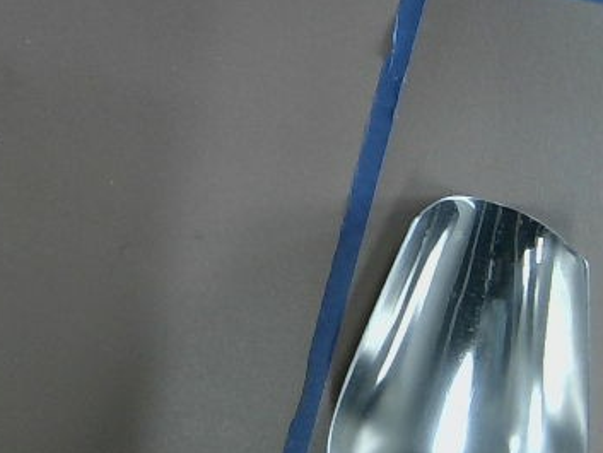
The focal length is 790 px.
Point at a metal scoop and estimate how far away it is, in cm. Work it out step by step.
Location: (458, 424)
Opposite edges: (345, 382), (585, 382)
Size in pixels = 585 - 345 = 240 px
Actual size ~ 9.3 cm
Depth = focal length * actual size / size in pixels = 790 * 9.3 / 240 = 30.6 cm
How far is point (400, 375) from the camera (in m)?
0.316
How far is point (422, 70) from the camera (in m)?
0.327
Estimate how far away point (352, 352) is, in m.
0.335
